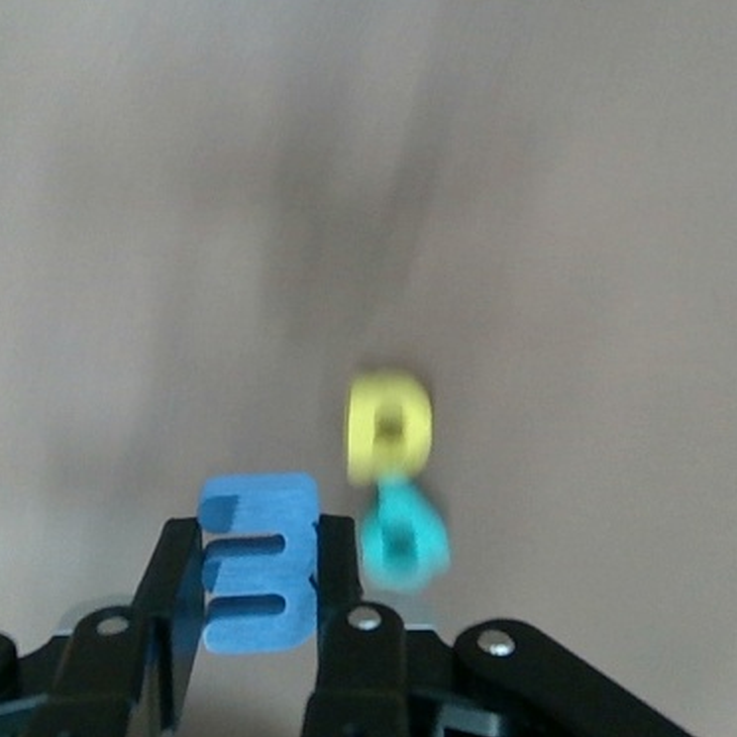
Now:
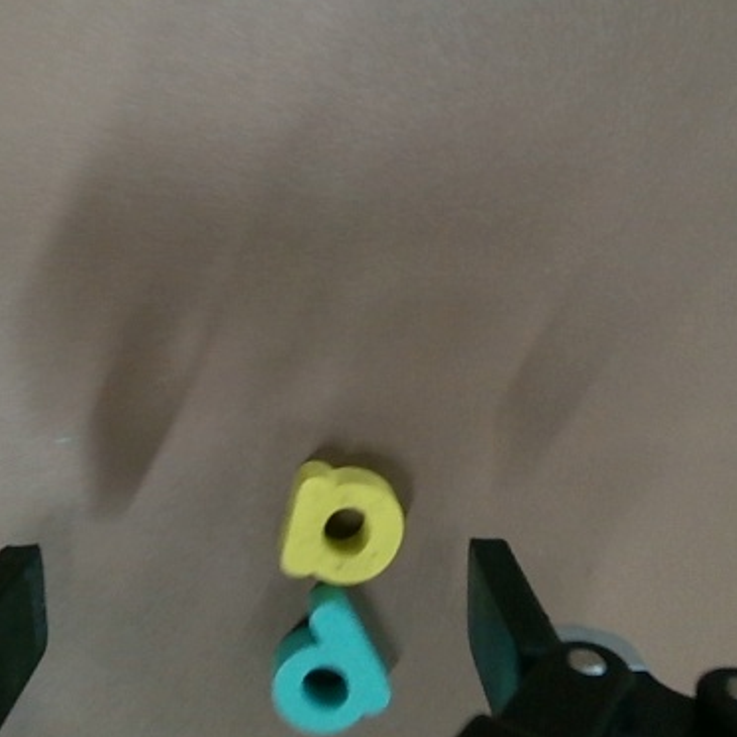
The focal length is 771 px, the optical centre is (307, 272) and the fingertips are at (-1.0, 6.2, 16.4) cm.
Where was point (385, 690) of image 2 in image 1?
[445, 548]
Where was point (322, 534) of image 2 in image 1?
[374, 437]
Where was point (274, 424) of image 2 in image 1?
[323, 350]
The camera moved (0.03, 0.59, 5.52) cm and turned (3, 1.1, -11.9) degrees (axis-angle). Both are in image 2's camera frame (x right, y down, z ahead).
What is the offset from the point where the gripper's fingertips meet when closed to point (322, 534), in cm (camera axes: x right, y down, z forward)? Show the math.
Match in image 1: (374, 437)
Lens distortion: small
With the camera's turn undone = (374, 437) rotated by (-3, -1.1, 11.9) degrees = (320, 488)
Shift in y = 488 − 534 = -46 px
Pixels from centre = 488 − 272 = 216 px
Depth = (focal length × move down − pixels from centre × move ahead) / shift = (771 × 0.59 − 216 × 5.52) / (-46) = (454.89 − 1192.32) / (-46) = -737.43 / (-46) = 16.0 cm
Right of the camera = (x − centre x) × depth / focal length = (322 − 307) × 16.0 / 771 = 0.3 cm
Down from the camera = (y − centre y) × depth / focal length = (534 − 272) × 16.0 / 771 = 5.4 cm
Offset = (right, down, depth) − fingertips = (0.3, 5.4, 16.0) − (-1.0, 6.2, 16.4) = (1.3, -0.8, -0.4) cm
Between the fingers? yes
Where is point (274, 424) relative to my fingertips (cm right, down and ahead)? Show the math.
Match in image 1: (323, 350)
Lens distortion: too large to triangulate
Depth ≈ 16.7 cm
Right of the camera = (x − centre x) × depth / focal length = (274 − 307) × 16.7 / 771 = -0.7 cm
Down from the camera = (y − centre y) × depth / focal length = (424 − 272) × 16.7 / 771 = 3.3 cm
Offset = (right, down, depth) − fingertips = (-0.7, 3.3, 16.7) − (-1.0, 6.2, 16.4) = (0.3, -2.9, 0.3) cm
Between the fingers? no
